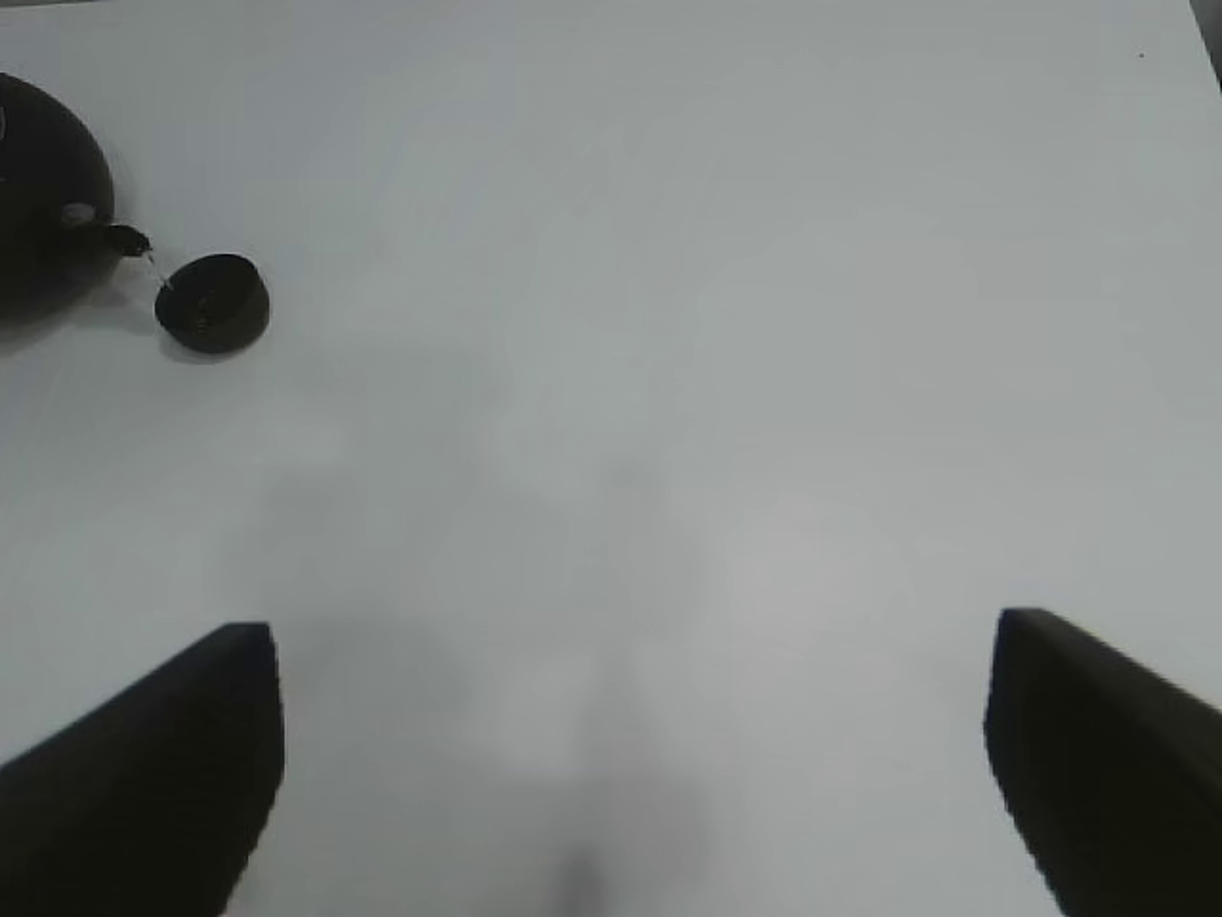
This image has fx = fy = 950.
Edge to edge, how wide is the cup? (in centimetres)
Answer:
That'd be about 4.6 cm.
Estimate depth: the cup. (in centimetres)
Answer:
That's 42.4 cm.
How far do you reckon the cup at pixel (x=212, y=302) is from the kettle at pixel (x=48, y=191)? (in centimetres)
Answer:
About 7.9 cm apart.
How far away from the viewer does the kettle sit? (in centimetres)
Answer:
I'd say 41.1 cm.
